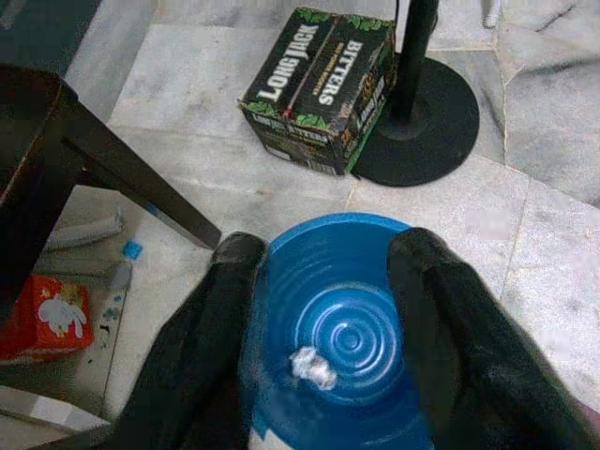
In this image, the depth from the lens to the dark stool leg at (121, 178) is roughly 41.4 cm.
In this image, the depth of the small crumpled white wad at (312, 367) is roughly 57.5 cm.
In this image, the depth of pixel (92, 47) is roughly 87.0 cm.
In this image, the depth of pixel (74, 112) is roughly 32.8 cm.
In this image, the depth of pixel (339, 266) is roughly 56.8 cm.
